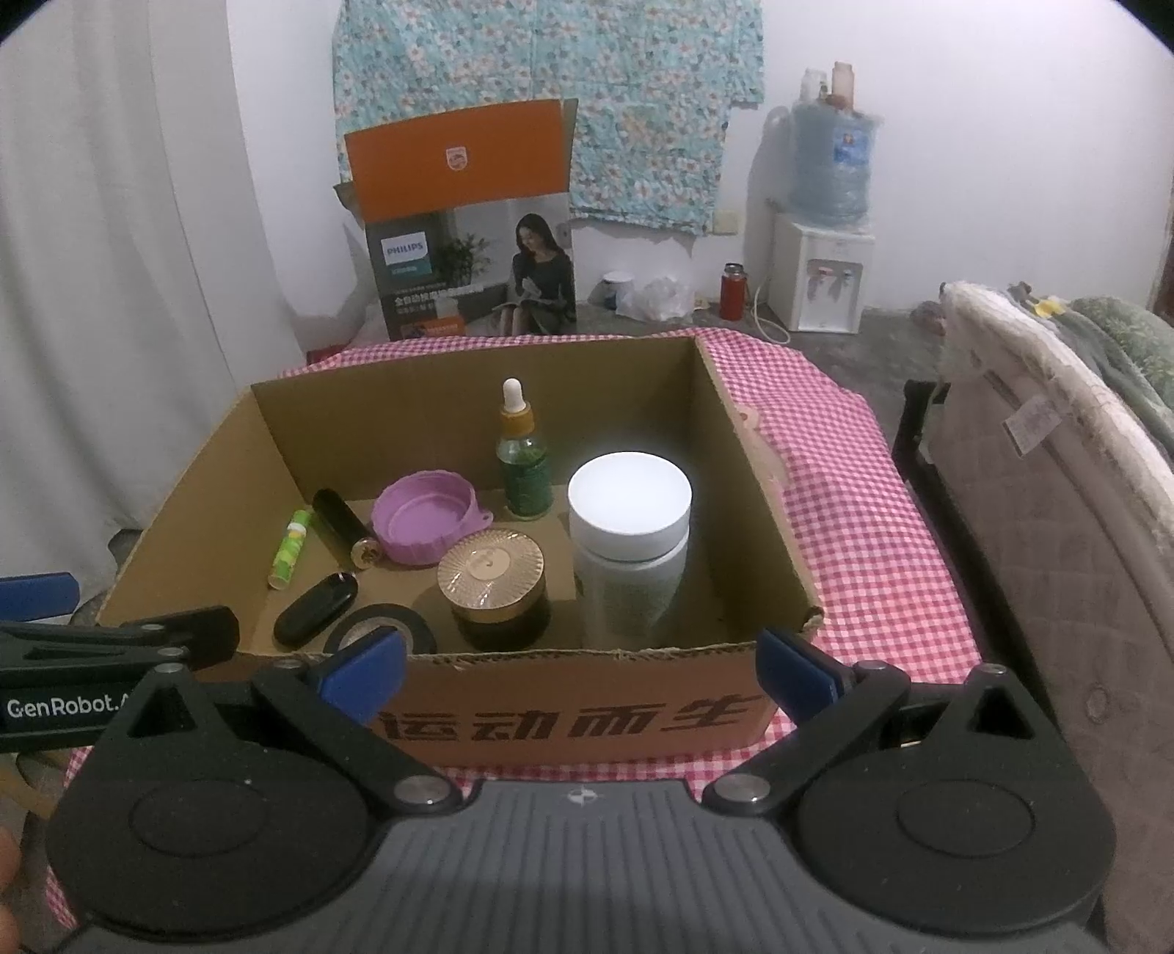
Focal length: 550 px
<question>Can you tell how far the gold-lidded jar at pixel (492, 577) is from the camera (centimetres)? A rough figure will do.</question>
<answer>27 cm</answer>
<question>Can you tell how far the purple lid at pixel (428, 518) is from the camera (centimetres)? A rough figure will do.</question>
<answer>36 cm</answer>
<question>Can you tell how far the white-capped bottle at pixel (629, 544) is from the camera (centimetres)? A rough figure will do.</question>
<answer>21 cm</answer>
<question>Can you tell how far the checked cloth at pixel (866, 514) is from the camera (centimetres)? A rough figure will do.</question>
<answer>33 cm</answer>
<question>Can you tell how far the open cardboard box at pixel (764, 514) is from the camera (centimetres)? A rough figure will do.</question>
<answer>21 cm</answer>
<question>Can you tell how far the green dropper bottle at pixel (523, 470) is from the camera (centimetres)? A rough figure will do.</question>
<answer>34 cm</answer>
